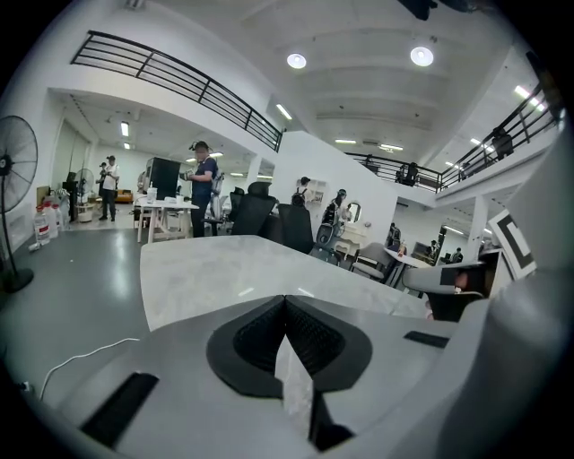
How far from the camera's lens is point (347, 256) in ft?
10.309

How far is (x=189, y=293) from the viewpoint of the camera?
0.233m

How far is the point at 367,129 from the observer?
4.884m

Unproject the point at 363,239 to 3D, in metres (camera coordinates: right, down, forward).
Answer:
(1.893, 0.222, 2.936)

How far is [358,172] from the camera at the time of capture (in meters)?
2.983

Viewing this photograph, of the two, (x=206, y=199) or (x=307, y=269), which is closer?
(x=307, y=269)

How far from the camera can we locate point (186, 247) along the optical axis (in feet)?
1.391

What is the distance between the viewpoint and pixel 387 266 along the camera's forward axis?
139.7 cm

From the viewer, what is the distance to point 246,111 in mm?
2881

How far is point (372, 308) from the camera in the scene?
0.308 metres

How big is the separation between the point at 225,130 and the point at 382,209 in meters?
4.081

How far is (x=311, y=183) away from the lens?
3.514 meters

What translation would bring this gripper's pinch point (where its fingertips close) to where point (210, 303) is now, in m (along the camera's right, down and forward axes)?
(-0.152, 0.090, 0.118)

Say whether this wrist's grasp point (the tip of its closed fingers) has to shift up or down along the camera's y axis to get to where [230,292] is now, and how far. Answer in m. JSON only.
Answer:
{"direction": "down", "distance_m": 0.087}

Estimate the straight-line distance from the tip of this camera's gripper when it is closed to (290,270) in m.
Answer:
0.356

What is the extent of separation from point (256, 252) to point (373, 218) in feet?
10.651

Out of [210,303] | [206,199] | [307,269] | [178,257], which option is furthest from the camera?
[206,199]

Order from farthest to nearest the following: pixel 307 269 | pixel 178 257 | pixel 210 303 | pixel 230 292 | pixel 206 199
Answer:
pixel 206 199 → pixel 307 269 → pixel 178 257 → pixel 230 292 → pixel 210 303

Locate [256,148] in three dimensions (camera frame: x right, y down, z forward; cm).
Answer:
(-76.0, -233.1, 345.2)

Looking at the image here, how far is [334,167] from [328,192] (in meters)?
0.703

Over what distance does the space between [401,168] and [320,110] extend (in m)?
4.339

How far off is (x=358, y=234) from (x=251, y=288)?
3269 millimetres

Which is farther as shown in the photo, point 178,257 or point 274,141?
point 274,141

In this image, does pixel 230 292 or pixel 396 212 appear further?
pixel 396 212

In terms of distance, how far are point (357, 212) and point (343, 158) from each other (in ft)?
4.900

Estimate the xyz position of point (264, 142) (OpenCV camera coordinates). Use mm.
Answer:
(-588, -2647, 3601)

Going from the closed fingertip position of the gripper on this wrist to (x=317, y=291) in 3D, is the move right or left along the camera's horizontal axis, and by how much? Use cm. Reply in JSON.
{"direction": "right", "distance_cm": 8.6}
